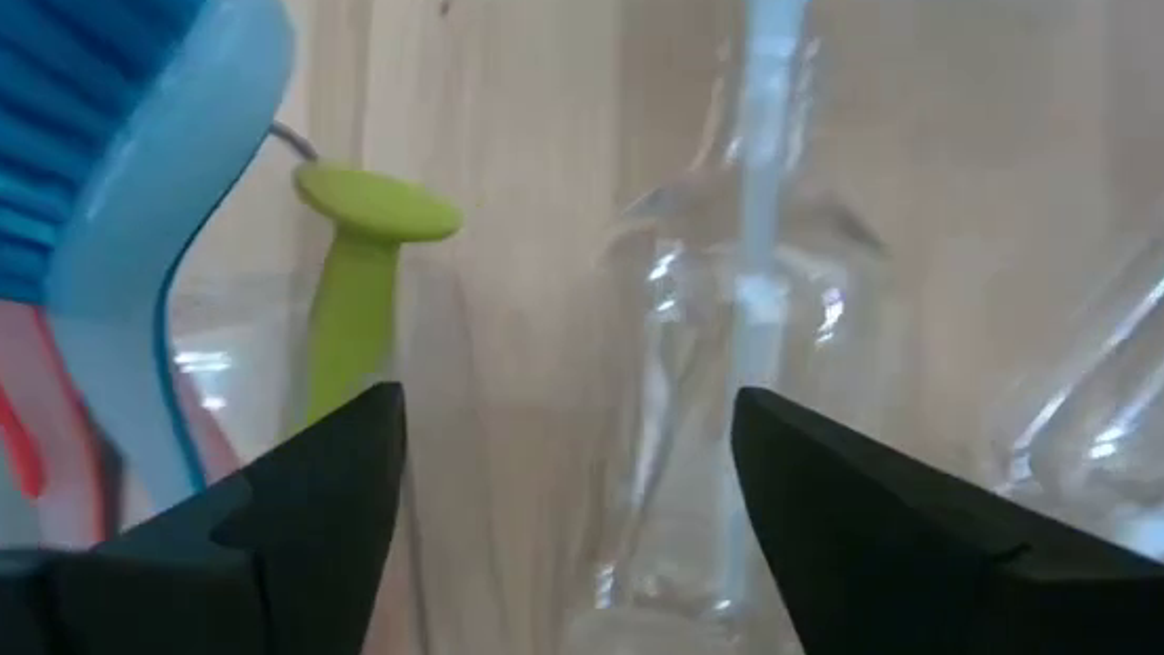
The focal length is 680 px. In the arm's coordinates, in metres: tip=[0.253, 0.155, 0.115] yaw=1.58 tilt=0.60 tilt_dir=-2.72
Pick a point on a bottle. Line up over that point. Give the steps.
Bottle: at (674, 626)
Going straight down, the gripper lands at: (629, 430)
Offset right in the picture: about 0.010 m
Offset up in the picture: about -0.057 m
Picture right, in the arm's axes = (cos(yaw), sin(yaw)) = (cos(1.58), sin(1.58)) = (-0.009, 1.000)
Picture up, in the arm's axes = (-sin(yaw), cos(yaw)) = (-1.000, -0.009)
Move = offset right * picture right + offset up * picture up = 0.010 * (-0.009, 1.000) + (-0.057) * (-1.000, -0.009) = (0.057, 0.011) m
New position = tip + move = (0.253, 0.155) + (0.057, 0.011) = (0.310, 0.166) m
Length of the move = sqrt(0.057^2 + 0.011^2) = 0.058 m
Lined up to begin with (within 0.02 m)? 0.058 >= 0.02, so no
